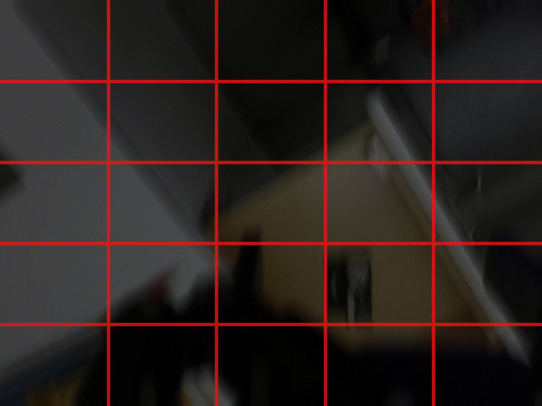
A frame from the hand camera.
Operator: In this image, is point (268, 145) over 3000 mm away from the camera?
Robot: No
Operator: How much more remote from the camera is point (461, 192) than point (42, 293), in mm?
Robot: 779
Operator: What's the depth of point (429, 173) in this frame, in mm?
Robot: 1304
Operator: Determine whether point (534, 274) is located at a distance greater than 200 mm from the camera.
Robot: No
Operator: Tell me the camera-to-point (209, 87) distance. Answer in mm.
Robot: 1075
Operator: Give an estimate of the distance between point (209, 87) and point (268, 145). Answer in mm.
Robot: 301
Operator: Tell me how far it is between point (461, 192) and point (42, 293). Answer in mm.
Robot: 1200
